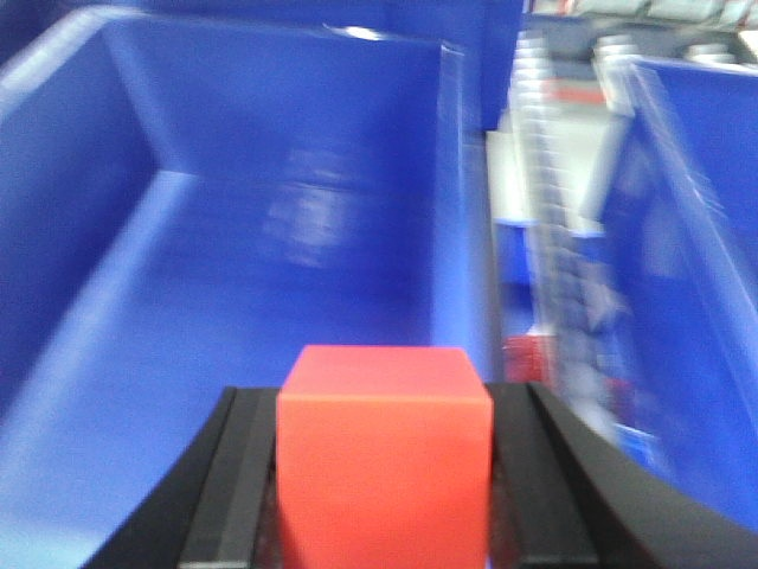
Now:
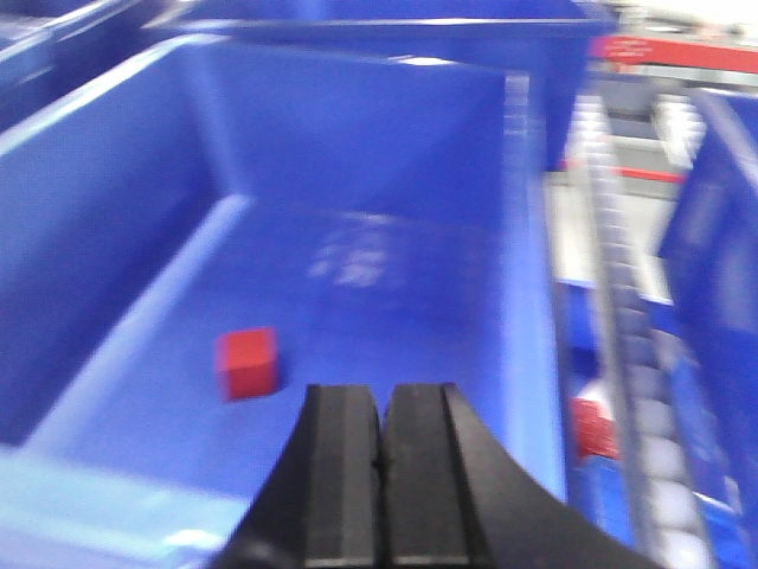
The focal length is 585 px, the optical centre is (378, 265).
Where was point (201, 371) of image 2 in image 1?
[153, 361]
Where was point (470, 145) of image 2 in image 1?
[407, 116]
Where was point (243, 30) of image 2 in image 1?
[167, 0]
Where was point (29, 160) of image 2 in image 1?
out of view
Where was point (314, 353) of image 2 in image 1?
[263, 336]
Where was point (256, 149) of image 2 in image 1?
[192, 125]
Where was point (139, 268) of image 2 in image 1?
[81, 258]
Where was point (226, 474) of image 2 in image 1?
hidden
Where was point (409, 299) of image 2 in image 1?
[353, 274]
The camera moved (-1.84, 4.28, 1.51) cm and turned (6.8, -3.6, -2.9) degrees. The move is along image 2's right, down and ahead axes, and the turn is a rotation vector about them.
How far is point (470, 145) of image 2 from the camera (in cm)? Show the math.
Match in image 1: (407, 116)
Lens distortion: small
With the camera's turn undone = (407, 116) rotated by (-6.8, 3.6, 2.9) degrees = (449, 190)
Parallax in y = 190 - 145 = 45 px
Pixels from centre = 190 - 265 = -75 px
Depth = (focal length * move down - pixels from centre * move ahead) / parallax = (585 * 4.28 - (-75) * 1.51) / 45 = (2503.8 - (-113.25)) / 45 = 2617.05 / 45 = 58.2 cm
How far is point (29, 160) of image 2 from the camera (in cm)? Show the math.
Match in image 1: out of view, so can't triangulate
Depth by eye ~ 39.7 cm
